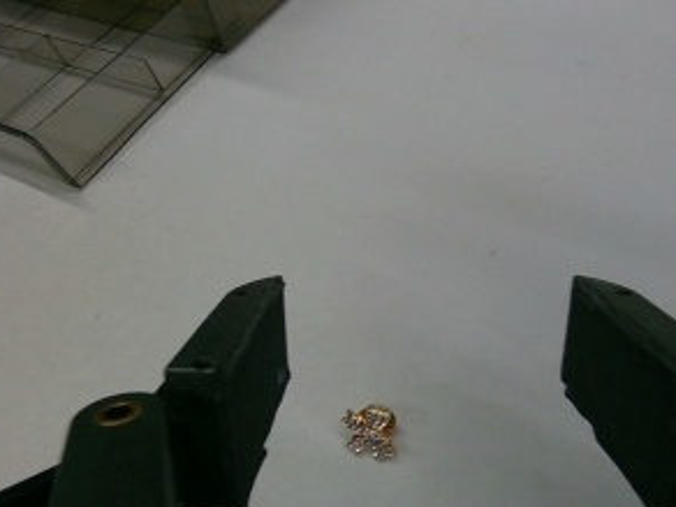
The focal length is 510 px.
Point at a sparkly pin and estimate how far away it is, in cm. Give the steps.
Location: (371, 422)
Endpoints: (368, 406), (368, 450)
Span in the image = 450 − 406 = 44 px
Actual span ≈ 1.2 cm
Distance = focal length × actual span ÷ span in the image = 510 × 1.2 ÷ 44 = 13.9 cm
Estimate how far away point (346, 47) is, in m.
0.26
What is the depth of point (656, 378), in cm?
7.0
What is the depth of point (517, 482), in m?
0.13
